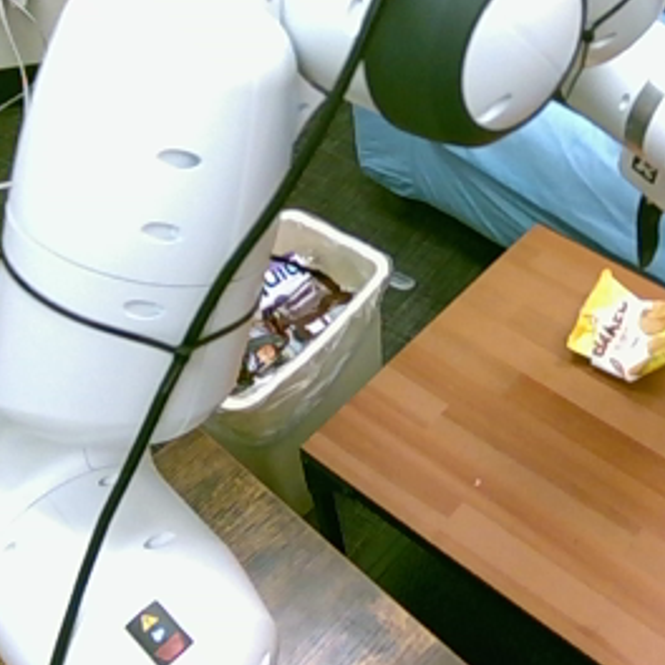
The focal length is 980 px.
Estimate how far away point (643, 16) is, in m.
0.543
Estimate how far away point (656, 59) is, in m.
0.735
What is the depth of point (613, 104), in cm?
75.2
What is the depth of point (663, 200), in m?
0.936
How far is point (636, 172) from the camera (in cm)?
95.3
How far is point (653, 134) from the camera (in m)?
0.732
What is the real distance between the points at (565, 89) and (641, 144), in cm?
8.2
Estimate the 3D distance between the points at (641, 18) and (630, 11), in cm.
1.5
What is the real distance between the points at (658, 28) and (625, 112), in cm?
7.4
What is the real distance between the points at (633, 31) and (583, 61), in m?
0.034
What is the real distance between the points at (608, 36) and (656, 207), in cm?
44.2
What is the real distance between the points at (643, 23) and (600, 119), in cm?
22.3
